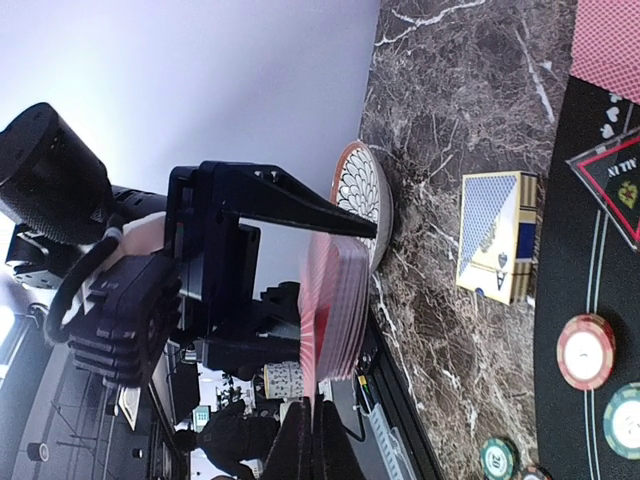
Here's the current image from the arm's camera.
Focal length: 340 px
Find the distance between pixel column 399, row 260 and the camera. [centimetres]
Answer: 40.7 cm
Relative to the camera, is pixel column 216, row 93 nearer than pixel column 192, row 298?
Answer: No
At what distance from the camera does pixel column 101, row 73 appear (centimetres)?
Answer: 44.5 cm
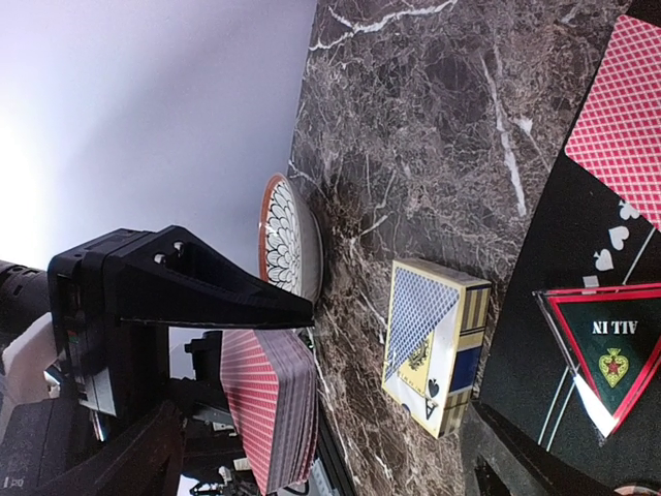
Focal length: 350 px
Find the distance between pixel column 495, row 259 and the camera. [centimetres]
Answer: 16.0 cm
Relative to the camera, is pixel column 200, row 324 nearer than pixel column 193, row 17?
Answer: Yes
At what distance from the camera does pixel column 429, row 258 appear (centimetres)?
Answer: 21.1 cm
